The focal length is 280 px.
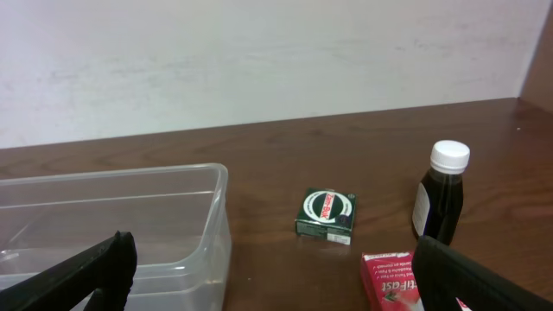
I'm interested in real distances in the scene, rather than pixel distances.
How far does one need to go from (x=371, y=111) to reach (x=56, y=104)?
2.167 ft

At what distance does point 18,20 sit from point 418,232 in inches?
28.10

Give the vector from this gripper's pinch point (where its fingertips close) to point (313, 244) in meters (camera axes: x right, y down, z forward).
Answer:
(0.044, 0.065, 0.217)

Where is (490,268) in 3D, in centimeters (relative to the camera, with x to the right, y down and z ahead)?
(20.7, 10.9, 26.6)

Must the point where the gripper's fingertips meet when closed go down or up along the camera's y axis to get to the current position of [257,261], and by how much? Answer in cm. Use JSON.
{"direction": "down", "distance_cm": 8.0}

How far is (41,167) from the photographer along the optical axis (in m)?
0.532

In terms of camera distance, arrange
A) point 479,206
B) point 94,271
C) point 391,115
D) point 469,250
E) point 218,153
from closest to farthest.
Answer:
point 94,271, point 469,250, point 479,206, point 218,153, point 391,115

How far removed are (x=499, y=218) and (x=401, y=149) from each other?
0.567ft

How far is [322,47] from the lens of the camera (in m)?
0.539

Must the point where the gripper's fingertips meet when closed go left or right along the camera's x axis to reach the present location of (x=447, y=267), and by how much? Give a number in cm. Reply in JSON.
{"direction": "right", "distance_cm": 4.9}

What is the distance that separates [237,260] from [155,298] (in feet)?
0.352

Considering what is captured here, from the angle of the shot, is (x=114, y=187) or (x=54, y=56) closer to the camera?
(x=114, y=187)

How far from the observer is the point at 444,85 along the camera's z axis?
589 mm

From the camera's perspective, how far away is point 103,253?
0.078 meters

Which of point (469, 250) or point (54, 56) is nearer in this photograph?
point (469, 250)

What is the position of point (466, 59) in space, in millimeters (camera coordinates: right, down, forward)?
(390, -193, 564)

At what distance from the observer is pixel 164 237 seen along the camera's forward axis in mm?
339

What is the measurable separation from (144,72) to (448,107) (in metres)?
0.630

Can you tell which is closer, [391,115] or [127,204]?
[127,204]

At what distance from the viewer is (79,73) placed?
21.38 inches

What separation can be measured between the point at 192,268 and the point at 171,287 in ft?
0.075

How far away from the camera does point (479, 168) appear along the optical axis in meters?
0.403

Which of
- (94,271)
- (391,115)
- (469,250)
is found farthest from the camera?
(391,115)

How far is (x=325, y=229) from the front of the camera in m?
0.306

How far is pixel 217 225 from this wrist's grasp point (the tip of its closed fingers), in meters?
0.147

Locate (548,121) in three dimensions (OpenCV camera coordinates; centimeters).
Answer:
(49.8, -6.0, 50.5)

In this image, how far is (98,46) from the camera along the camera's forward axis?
0.520 metres
